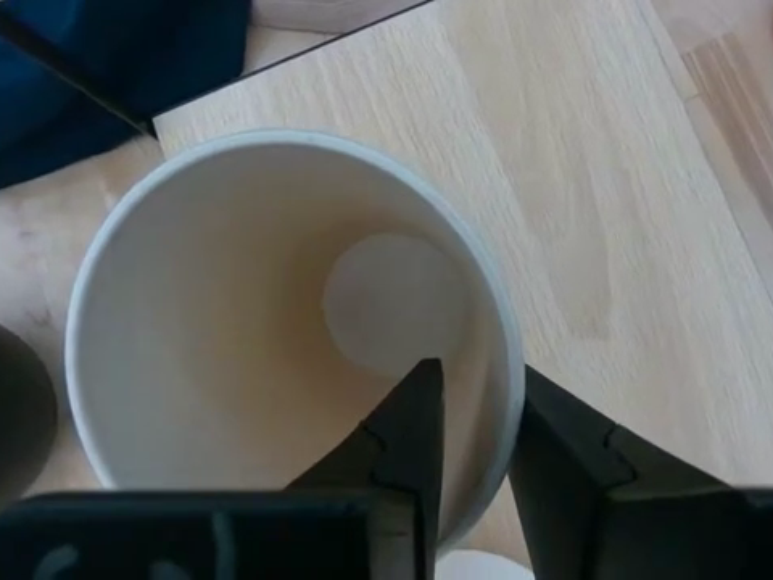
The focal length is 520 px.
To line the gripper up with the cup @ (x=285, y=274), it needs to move 4.9 cm to the left.
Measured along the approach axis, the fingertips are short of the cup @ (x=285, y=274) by 4.2 cm.
